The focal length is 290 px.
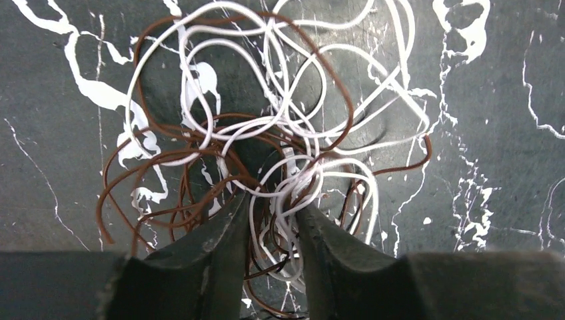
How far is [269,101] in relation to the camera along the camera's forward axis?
14.1 cm

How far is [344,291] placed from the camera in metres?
0.05

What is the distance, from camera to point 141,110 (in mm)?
140

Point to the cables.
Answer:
[280, 133]

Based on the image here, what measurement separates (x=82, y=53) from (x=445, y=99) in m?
0.17

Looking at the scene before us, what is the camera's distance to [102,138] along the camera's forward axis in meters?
0.14

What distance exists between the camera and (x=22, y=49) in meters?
0.13

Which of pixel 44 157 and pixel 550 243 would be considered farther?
pixel 550 243

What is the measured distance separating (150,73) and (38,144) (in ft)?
0.23

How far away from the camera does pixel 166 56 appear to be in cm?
13.2

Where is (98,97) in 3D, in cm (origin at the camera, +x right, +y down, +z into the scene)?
(-8.5, -3.1, 13.7)

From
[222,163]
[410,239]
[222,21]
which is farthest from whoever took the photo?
[410,239]

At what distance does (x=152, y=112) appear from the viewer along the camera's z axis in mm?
141

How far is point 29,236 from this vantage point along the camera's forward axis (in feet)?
0.53

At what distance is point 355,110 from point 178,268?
0.12 metres

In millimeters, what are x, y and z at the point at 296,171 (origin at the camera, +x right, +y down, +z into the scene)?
(10, 4, 154)

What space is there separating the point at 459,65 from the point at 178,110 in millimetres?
139

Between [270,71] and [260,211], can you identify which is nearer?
[270,71]
